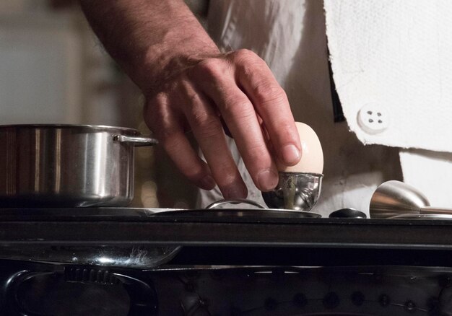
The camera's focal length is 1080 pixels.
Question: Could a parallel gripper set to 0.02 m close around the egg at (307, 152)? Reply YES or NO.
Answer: NO.

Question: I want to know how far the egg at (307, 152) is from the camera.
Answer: Roughly 0.866 m from the viewpoint.

